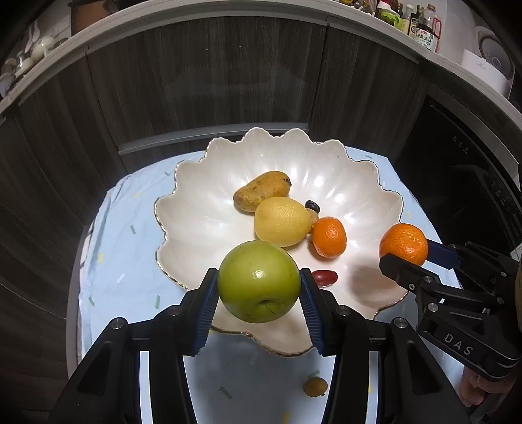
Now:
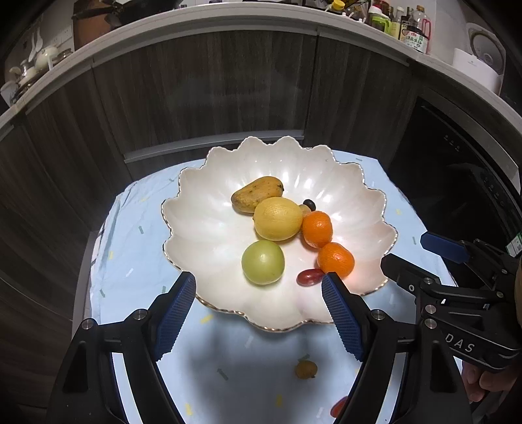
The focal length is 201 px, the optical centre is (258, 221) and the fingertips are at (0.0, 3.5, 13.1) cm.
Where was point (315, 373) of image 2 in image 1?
[324, 391]
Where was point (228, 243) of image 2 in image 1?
[230, 247]
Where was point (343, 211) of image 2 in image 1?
[356, 212]
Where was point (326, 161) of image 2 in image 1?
[338, 157]
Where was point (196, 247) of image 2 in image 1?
[195, 252]
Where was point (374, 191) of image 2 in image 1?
[390, 193]
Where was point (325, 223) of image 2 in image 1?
[339, 228]
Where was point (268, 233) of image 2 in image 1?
[271, 238]
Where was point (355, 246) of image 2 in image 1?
[369, 252]
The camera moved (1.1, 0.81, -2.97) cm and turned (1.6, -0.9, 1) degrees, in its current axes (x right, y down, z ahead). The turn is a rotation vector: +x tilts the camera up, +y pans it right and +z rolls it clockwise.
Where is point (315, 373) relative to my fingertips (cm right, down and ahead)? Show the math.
Same point in image 1: (324, 391)
Lens distortion: too large to triangulate
Depth ≈ 15.7 cm
Right of the camera ≈ 5.8 cm
Down from the camera ≈ 15.6 cm
Offset = (right, down, depth) - fingertips = (5.8, 15.6, 15.7) - (0.0, 3.5, 13.1) = (5.8, 12.1, 2.6) cm
Between the fingers? no
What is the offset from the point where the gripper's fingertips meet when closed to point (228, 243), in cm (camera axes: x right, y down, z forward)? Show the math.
Same point in image 1: (230, 247)
Lens distortion: small
With the camera's turn undone = (230, 247) rotated by (-1.6, 0.9, -1) degrees = (234, 253)
Shift in y = 253 - 243 = 10 px
Pixels from centre = 253 - 221 = 32 px
Depth = (focal length × move down - pixels from centre × move ahead) / shift = (201 × 0.81 - 32 × (-2.97)) / 10 = (162.81 - (-95.04)) / 10 = 257.85 / 10 = 25.8 cm
Right of the camera ≈ -4.0 cm
Down from the camera ≈ 2.8 cm
Offset = (right, down, depth) - fingertips = (-4.0, 2.8, 25.8) - (0.0, 3.5, 13.1) = (-4.0, -0.7, 12.7) cm
Between the fingers? no
